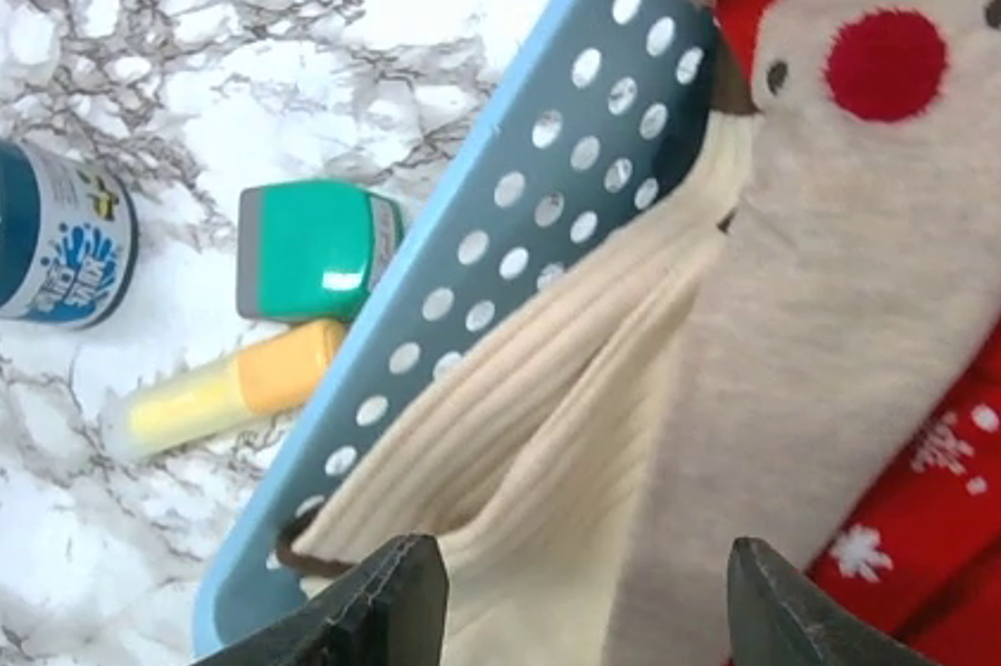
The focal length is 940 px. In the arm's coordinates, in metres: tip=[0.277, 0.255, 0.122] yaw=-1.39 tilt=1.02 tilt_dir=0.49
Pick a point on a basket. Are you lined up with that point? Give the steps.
Basket: at (590, 127)
Going straight down, the gripper lands at: (663, 555)
Error right in the picture ≈ -0.021 m
Error up in the picture ≈ 0.093 m
Picture right, in the arm's axes = (cos(yaw), sin(yaw)) = (cos(-1.39), sin(-1.39)) = (0.180, -0.984)
Picture up, in the arm's axes = (-sin(yaw), cos(yaw)) = (0.984, 0.180)
Move = error right × picture right + error up × picture up = -0.021 × (0.180, -0.984) + 0.093 × (0.984, 0.180) = (0.088, 0.037) m
Goal = tip + move = (0.277, 0.255) + (0.088, 0.037) = (0.365, 0.292) m
Distance to move = √(0.088² + 0.037²) = 0.095 m
Lined up (within 0.02 m)? 0.095 ≥ 0.02, so no
